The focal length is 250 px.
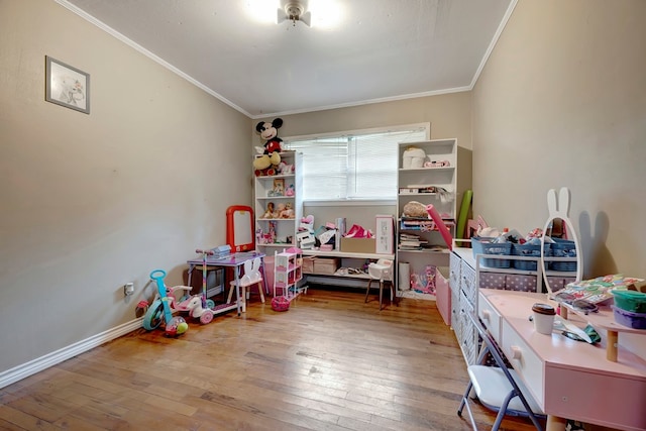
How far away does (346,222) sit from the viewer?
12.1 feet

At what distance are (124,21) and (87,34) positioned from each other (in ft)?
1.01

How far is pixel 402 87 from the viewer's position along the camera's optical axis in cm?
314

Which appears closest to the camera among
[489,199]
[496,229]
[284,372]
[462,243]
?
[284,372]

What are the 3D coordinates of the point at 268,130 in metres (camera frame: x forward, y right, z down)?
(3.91, -0.85, -1.34)

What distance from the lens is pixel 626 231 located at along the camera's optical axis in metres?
0.99

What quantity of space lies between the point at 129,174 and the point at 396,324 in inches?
118

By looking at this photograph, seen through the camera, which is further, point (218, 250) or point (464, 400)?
point (218, 250)

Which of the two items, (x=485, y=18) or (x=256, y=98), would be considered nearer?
(x=485, y=18)

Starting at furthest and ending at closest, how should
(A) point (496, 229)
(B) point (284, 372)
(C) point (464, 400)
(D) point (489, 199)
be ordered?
(D) point (489, 199)
(A) point (496, 229)
(B) point (284, 372)
(C) point (464, 400)

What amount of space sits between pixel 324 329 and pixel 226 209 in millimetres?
2218

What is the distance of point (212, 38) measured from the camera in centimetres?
228

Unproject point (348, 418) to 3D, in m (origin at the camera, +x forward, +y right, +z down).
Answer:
(1.38, 0.14, 1.13)

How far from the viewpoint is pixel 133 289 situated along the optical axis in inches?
94.3

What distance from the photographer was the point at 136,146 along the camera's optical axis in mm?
2418

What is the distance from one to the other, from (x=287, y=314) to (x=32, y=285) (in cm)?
204

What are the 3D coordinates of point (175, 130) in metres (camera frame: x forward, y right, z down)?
(2.80, -1.67, -0.96)

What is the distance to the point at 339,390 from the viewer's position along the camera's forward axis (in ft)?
5.24

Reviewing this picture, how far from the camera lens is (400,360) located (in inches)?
74.9

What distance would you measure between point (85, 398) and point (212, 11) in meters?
2.85

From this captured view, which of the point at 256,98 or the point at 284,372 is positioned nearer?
the point at 284,372

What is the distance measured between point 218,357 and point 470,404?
69.7 inches

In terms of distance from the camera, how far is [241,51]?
2477mm
